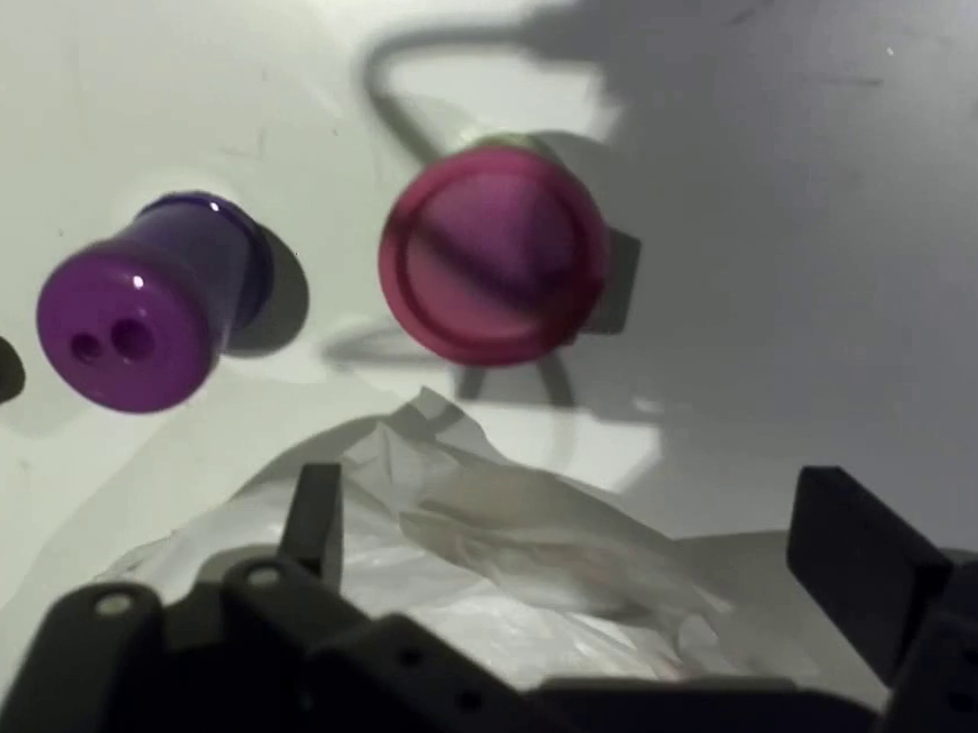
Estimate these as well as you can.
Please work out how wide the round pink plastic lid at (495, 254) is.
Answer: Measured across, the round pink plastic lid at (495, 254) comes to 5.1 centimetres.
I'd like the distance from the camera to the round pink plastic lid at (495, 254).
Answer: From the viewpoint of this photo, the round pink plastic lid at (495, 254) is 18.8 centimetres away.
